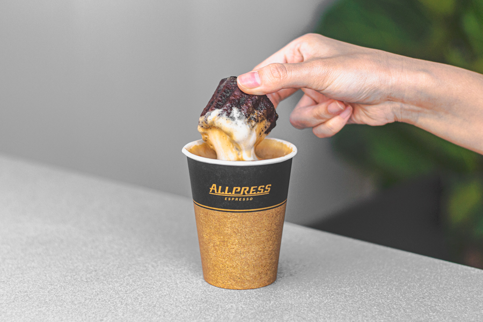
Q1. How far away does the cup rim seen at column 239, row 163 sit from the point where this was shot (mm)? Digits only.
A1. 483

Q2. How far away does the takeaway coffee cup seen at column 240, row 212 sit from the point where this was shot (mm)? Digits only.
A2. 497

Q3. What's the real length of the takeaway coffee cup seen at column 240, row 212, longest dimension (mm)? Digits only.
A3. 104

